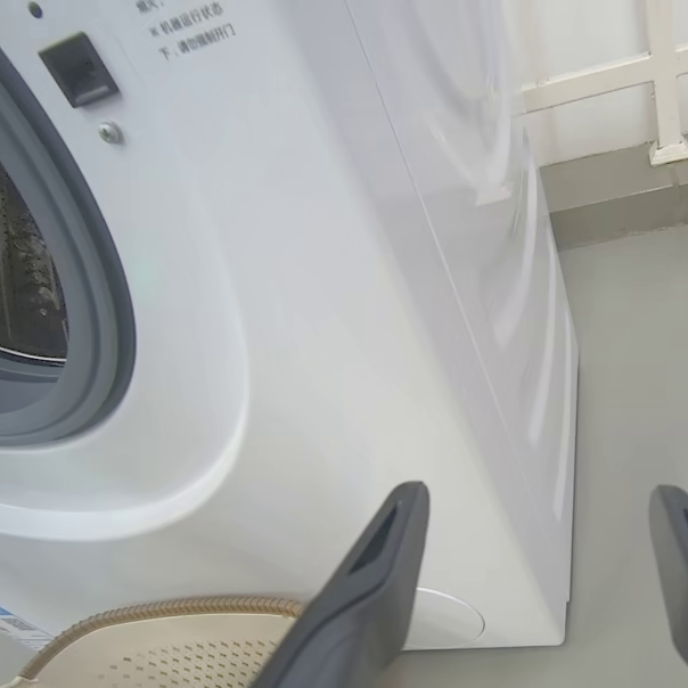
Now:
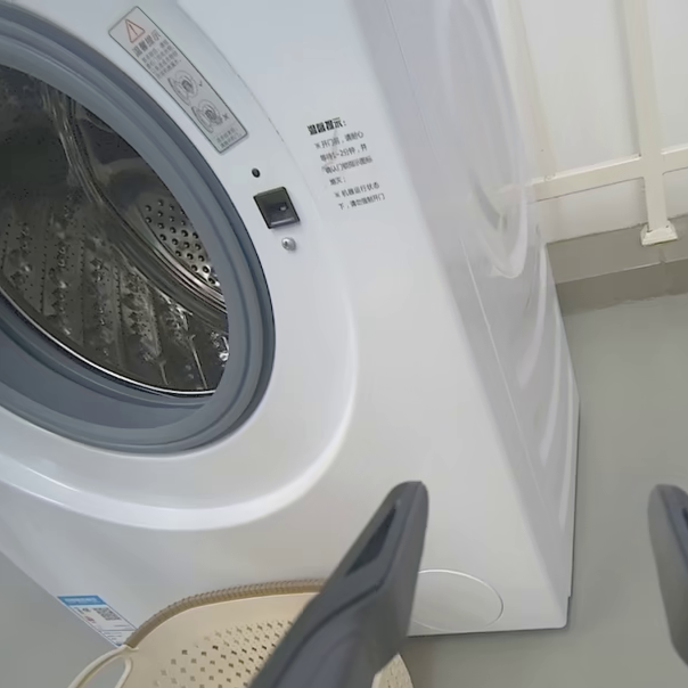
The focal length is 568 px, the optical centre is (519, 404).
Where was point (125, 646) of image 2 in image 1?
[22, 677]
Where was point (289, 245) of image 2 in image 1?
[112, 135]
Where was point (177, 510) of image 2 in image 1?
[64, 513]
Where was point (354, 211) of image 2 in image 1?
[189, 59]
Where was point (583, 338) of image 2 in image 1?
[583, 279]
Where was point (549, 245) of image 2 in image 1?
[542, 168]
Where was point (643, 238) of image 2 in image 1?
[652, 157]
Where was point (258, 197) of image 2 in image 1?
[46, 54]
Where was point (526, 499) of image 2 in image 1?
[508, 500]
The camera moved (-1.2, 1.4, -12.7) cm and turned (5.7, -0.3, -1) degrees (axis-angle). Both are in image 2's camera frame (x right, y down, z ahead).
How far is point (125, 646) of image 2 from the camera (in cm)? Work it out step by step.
Same point in image 1: (22, 677)
Lens distortion: too large to triangulate
Depth ≈ 51.8 cm
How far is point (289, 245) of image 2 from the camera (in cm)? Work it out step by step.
Same point in image 1: (112, 135)
Lens distortion: too large to triangulate
Depth ≈ 35.3 cm
